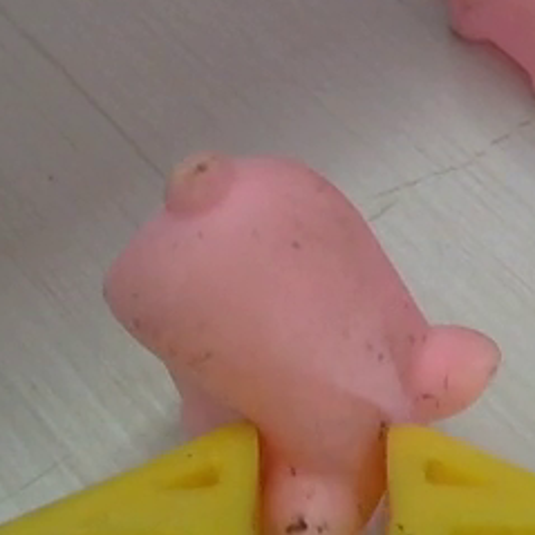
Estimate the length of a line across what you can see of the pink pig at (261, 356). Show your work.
Actual span ≈ 3.0 cm
Opposite edges: (189, 430), (374, 242)
Span in pixels = √((374 − 189)² + (430 − 242)²) = 264 px
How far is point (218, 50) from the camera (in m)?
0.147
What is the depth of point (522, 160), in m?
0.143
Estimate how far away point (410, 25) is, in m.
0.155
